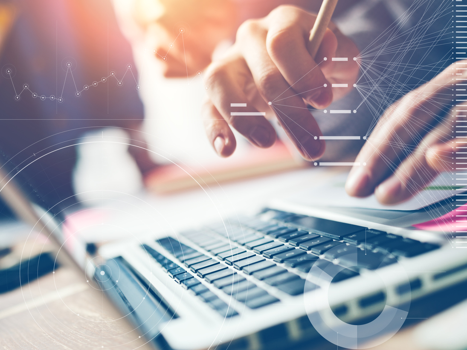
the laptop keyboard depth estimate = 25.8 centimetres
